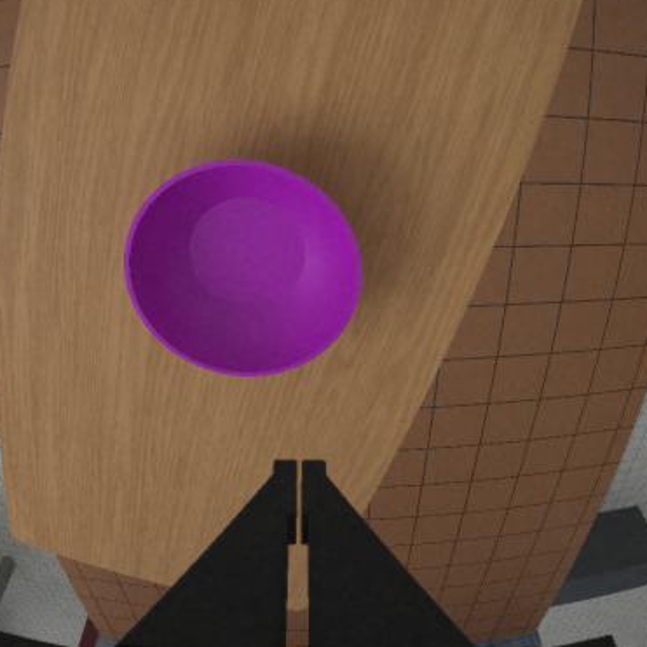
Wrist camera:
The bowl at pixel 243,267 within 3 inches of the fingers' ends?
no
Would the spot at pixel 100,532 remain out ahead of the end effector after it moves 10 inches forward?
no
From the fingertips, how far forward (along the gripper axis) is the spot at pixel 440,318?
7.4 inches
